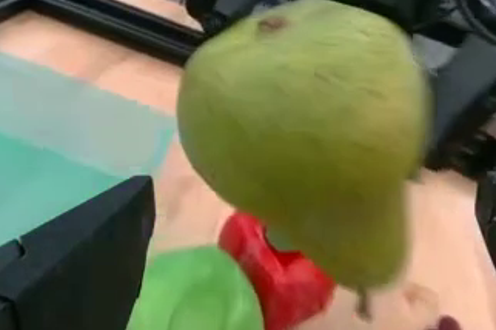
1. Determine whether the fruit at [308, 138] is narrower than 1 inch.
No
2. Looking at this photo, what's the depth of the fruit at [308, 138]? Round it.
5 inches
